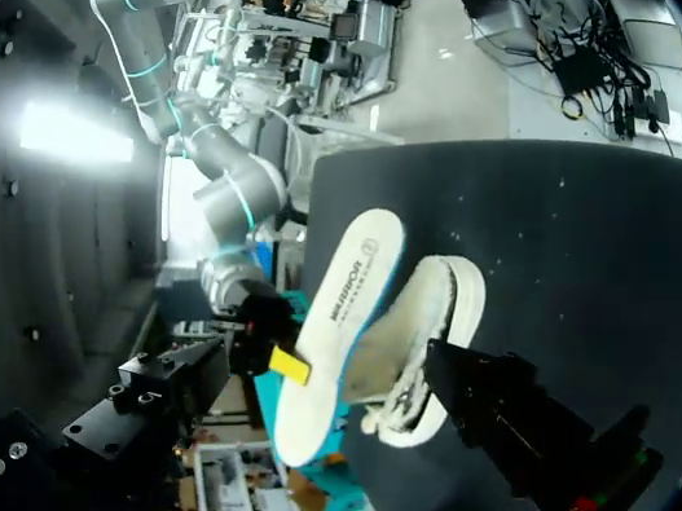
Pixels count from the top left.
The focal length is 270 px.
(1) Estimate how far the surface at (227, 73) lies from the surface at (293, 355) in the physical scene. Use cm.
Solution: 198cm
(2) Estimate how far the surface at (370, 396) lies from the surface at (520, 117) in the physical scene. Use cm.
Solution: 102cm
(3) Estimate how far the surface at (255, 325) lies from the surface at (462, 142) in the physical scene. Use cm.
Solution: 32cm
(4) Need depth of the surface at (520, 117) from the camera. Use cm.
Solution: 74cm
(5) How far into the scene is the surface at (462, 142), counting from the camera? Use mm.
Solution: 280mm
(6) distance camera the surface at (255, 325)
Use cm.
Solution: 28cm
